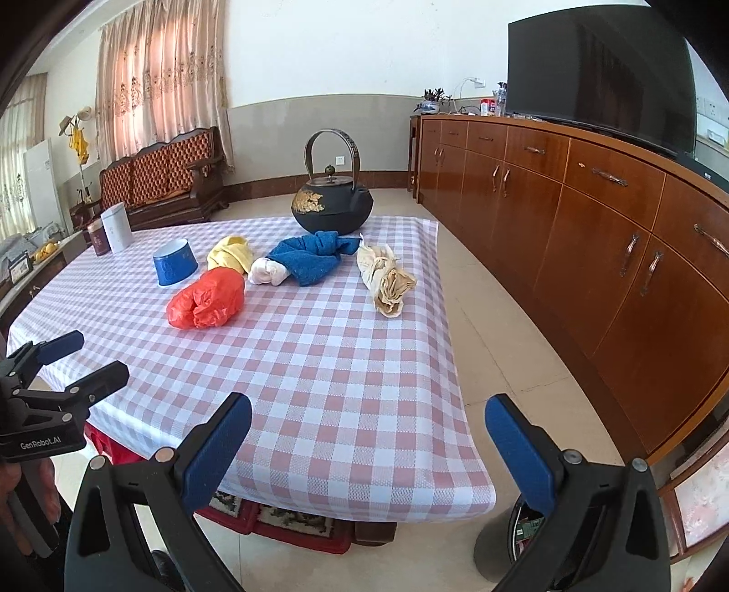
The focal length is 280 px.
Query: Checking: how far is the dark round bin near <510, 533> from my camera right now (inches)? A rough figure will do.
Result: 14 in.
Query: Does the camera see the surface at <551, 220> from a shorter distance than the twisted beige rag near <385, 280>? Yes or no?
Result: no
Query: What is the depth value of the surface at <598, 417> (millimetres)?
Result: Somewhere near 625 mm.
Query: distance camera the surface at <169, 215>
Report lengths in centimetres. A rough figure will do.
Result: The camera is 173 cm from the surface at <169, 215>.
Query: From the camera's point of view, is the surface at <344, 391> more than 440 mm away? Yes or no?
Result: no
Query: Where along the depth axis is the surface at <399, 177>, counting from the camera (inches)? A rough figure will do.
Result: Roughly 101 in.
